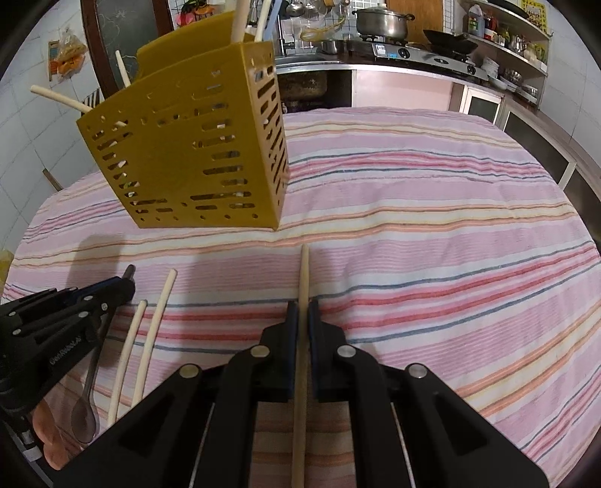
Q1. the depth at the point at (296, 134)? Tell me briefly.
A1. Estimated at 0.247 metres.

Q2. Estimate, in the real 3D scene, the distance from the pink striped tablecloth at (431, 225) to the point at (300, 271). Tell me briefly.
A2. 0.106 metres

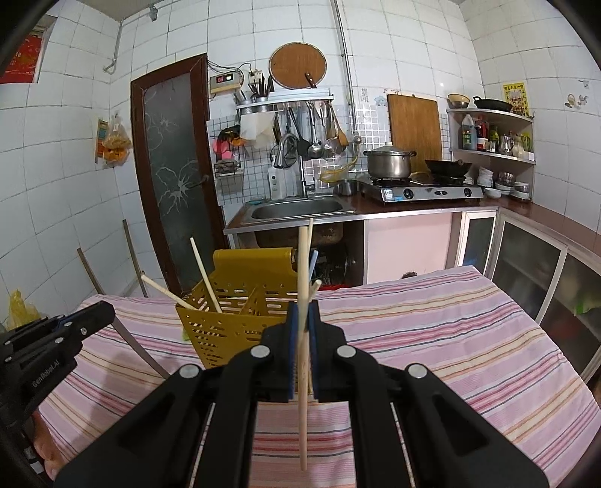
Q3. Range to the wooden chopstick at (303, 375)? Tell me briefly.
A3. The camera is 0.108 metres from the wooden chopstick at (303, 375).

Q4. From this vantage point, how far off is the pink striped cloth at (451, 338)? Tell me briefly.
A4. I'd say 0.285 metres.

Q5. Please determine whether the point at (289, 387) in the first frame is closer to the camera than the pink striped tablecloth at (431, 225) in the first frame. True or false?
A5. true

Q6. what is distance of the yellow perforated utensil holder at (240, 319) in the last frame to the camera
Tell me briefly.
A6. 0.221 metres from the camera.

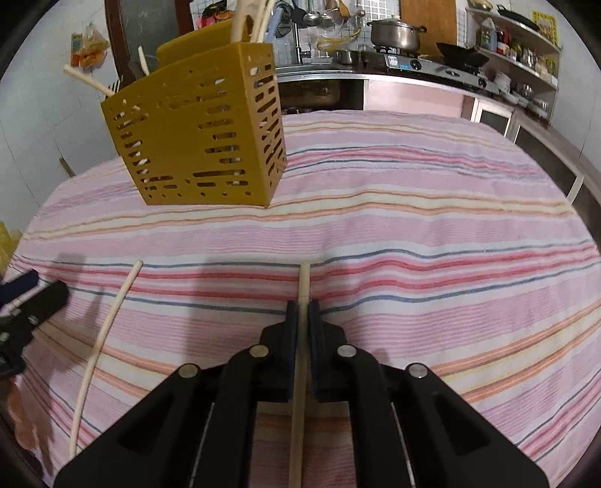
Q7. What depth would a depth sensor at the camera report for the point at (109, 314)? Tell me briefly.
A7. Its depth is about 0.124 metres.

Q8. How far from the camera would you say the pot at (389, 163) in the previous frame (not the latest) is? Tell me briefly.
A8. Roughly 1.069 metres from the viewpoint.

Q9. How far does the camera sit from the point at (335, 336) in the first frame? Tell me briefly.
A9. 0.087 metres or so.

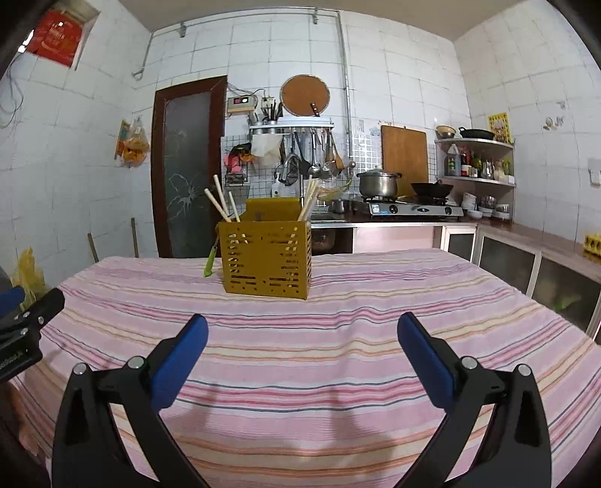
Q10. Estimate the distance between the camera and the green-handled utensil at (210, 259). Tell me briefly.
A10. Somewhere near 0.462 metres.

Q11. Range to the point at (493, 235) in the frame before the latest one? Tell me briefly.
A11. That's 0.137 metres.

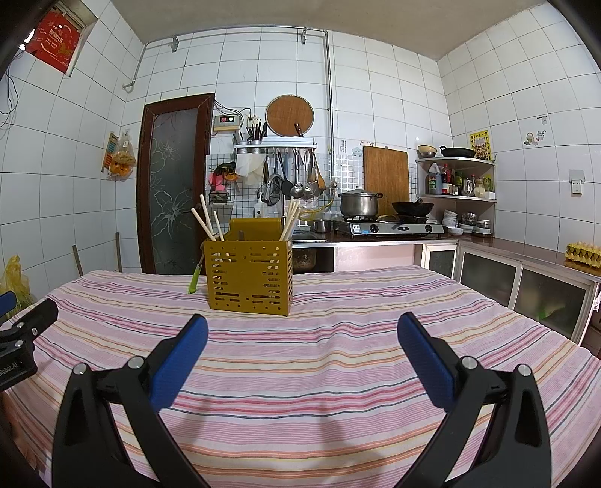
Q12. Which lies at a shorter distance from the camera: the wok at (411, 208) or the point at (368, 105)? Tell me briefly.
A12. The wok at (411, 208).

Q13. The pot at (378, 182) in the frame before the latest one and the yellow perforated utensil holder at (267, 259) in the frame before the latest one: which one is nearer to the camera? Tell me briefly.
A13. The yellow perforated utensil holder, I think.

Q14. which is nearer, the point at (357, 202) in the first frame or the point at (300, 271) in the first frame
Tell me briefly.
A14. The point at (300, 271) in the first frame sits closer.

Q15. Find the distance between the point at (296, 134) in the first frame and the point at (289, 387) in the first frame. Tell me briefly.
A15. Roughly 0.253 metres.

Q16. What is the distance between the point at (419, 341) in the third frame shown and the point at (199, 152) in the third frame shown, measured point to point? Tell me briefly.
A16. Close to 0.194 metres.

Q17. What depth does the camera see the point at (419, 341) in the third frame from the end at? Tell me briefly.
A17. 0.102 metres or so.

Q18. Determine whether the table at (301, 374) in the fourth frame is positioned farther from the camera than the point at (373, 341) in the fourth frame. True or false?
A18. false

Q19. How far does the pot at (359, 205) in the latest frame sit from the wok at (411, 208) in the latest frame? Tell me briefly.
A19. approx 0.400 metres

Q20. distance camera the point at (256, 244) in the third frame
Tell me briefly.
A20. Maybe 0.154 metres.

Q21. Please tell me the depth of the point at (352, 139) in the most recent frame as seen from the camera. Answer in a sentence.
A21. The point at (352, 139) in the most recent frame sits about 1.694 metres away.

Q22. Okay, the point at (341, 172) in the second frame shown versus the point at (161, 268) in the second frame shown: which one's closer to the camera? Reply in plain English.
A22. The point at (341, 172) in the second frame shown, by the look of it.

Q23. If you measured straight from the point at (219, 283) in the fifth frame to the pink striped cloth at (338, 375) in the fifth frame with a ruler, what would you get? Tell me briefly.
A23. Close to 0.266 metres.

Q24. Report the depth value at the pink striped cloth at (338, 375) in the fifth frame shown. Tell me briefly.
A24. Around 0.228 metres.

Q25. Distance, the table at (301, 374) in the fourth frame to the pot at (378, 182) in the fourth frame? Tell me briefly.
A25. Straight line: 1.277 metres.

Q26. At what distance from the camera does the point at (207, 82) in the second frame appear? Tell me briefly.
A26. Its depth is about 1.162 metres.

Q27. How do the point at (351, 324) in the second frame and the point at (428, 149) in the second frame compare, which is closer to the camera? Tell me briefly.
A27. Looks like the point at (351, 324) in the second frame.

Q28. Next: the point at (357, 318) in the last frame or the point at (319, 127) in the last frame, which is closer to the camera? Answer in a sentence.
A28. The point at (357, 318) in the last frame is nearer the lens.

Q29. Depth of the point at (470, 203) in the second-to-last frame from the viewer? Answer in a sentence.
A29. The point at (470, 203) in the second-to-last frame sits about 1.569 metres away.

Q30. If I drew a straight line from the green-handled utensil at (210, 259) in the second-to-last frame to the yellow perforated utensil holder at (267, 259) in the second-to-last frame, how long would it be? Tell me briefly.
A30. roughly 0.158 metres

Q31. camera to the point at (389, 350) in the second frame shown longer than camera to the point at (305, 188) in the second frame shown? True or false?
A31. false

